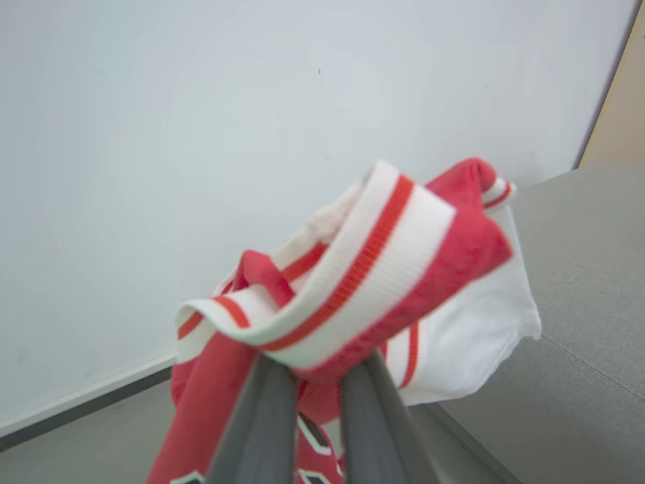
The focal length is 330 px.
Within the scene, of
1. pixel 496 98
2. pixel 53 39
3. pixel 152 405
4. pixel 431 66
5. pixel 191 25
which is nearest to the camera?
pixel 53 39

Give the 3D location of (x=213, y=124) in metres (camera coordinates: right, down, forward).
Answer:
(-0.184, -0.200, 0.556)

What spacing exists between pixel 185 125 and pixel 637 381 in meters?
0.706

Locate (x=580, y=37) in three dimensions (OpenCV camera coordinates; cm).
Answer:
(83.1, -66.1, 106.3)

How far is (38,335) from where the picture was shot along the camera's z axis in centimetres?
52.5

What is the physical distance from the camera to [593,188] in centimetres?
75.7

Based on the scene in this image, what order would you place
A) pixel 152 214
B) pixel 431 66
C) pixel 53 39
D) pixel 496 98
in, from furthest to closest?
pixel 496 98
pixel 431 66
pixel 152 214
pixel 53 39

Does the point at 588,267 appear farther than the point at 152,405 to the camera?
No

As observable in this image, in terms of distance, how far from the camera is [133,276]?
22.91 inches

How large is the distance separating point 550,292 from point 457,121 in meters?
0.588

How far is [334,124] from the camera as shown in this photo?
0.692m

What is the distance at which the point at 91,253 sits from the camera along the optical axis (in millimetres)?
525

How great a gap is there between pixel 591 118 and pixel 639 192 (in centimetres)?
87.4

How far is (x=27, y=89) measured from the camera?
40.2 cm

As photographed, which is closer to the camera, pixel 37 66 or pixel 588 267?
pixel 37 66

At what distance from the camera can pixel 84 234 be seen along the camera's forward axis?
1.667ft

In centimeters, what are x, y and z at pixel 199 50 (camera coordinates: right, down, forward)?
(-18.7, -29.4, 49.9)

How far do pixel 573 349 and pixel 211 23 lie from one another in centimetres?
68.1

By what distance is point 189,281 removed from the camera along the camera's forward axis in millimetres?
654

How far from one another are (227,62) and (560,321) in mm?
624

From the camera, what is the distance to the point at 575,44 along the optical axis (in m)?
1.059

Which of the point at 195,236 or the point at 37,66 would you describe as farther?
the point at 195,236

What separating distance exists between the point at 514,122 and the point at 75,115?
45.67 inches
